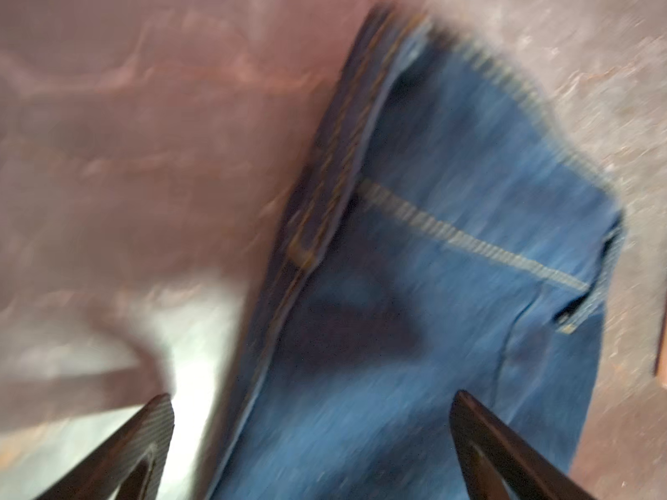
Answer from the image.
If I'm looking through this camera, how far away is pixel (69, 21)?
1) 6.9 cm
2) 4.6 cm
1
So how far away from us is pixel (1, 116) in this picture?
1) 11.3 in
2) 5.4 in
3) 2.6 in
3
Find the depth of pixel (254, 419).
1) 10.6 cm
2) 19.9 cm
1
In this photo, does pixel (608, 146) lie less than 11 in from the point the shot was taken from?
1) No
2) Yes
2
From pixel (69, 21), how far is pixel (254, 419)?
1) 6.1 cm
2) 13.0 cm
2
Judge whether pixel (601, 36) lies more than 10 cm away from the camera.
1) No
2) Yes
2
